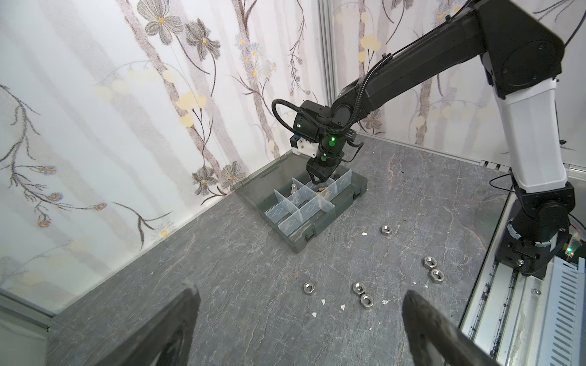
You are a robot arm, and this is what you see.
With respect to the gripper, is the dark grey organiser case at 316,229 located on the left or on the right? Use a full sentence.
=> The lateral correction needed for the dark grey organiser case at 316,229 is to the right.
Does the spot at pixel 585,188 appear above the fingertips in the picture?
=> Yes.
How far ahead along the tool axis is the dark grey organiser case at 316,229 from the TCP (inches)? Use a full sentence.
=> Looking down the gripper's axis, the fingertips are behind the dark grey organiser case at 316,229 by 14.3 in.
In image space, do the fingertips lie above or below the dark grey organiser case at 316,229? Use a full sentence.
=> In the photo, the fingertips are below the dark grey organiser case at 316,229.
